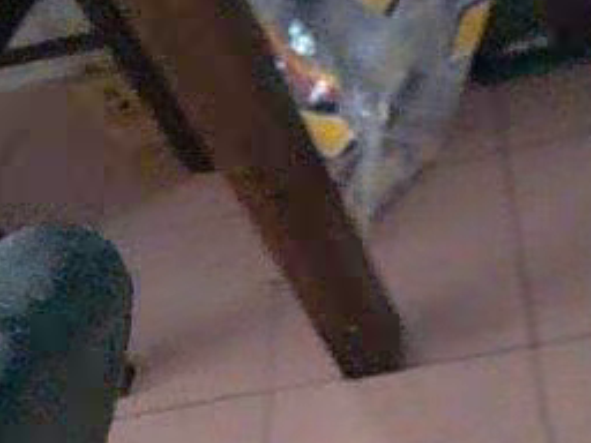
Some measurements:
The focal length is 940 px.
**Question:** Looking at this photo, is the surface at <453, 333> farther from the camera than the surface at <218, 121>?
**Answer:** Yes

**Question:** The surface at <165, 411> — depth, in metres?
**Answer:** 1.025 m

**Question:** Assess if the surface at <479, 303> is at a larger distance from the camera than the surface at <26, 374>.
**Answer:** Yes

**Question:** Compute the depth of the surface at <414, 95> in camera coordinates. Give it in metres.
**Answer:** 1.013 m

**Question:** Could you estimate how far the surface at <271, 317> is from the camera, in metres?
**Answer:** 1.057 m

